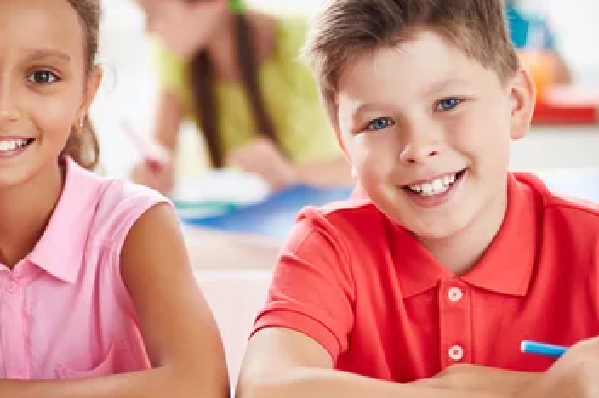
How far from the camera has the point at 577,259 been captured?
47.1 inches

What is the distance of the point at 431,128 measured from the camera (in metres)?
1.11

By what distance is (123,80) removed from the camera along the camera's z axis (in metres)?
5.21

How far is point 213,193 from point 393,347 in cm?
106

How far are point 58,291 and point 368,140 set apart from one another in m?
0.39

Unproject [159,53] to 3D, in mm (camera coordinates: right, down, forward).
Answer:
(-358, -370, 2891)

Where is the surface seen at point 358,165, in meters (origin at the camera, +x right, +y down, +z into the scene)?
(0.06, -0.03, 1.14)

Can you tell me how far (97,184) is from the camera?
1.30m

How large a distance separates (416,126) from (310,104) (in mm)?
1754

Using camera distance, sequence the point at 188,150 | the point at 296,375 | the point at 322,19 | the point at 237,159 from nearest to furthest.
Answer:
1. the point at 296,375
2. the point at 322,19
3. the point at 237,159
4. the point at 188,150

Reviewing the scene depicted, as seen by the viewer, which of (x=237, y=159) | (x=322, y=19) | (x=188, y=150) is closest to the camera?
(x=322, y=19)

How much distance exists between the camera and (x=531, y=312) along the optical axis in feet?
3.90

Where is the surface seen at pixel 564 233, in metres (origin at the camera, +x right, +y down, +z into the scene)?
(0.28, 0.04, 1.22)

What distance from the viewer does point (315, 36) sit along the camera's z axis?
1182 millimetres

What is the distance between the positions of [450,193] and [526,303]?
15cm

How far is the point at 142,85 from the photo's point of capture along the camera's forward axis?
522 cm

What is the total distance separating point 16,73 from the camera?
3.87 ft

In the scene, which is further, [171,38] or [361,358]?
[171,38]

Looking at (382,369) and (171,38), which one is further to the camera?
(171,38)

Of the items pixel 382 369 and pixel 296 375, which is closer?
pixel 296 375

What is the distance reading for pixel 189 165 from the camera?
3.88 meters

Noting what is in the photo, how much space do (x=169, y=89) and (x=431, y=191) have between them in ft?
6.34

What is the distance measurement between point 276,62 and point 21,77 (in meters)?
1.66
